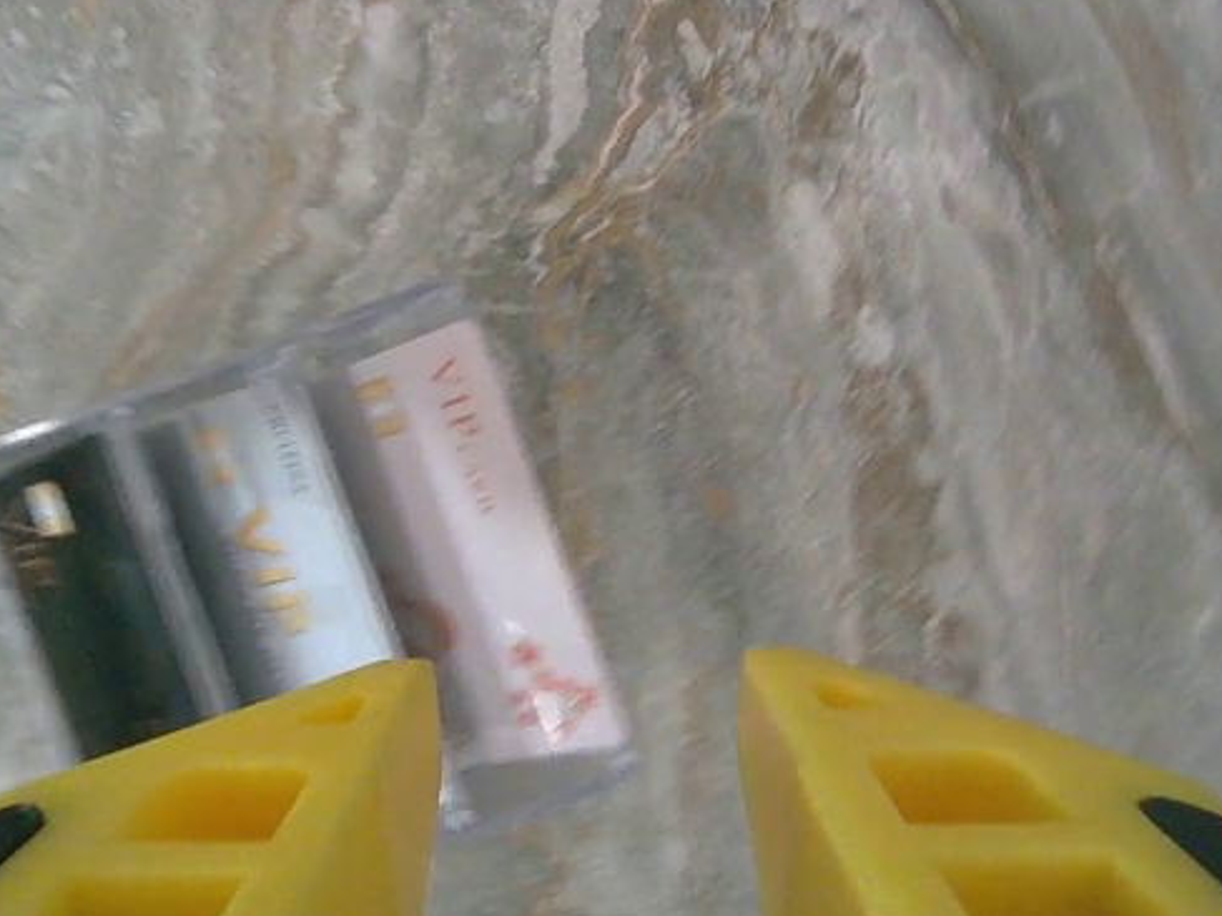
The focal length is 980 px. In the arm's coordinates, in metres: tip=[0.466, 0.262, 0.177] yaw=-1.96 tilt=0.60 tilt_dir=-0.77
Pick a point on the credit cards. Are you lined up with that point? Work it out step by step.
Credit cards: pixel (314, 570)
Where the gripper would land, going straight down: (462, 571)
Gap right in the image ~ -0.027 m
Gap up in the image ~ 0.001 m
Image right, in the arm's axes = (cos(yaw), sin(yaw)) = (cos(-1.96), sin(-1.96)) = (-0.379, -0.925)
Image up, in the arm's axes = (-sin(yaw), cos(yaw)) = (0.925, -0.379)
Move = gap right * image right + gap up * image up = -0.027 * (-0.379, -0.925) + 0.001 * (0.925, -0.379) = (0.011, 0.025) m
New position = tip + move = (0.466, 0.262) + (0.011, 0.025) = (0.477, 0.287) m
Length of the move = sqrt(0.011**2 + 0.025**2) = 0.027 m
Lined up (within 0.02 m)? 0.027 >= 0.02, so no
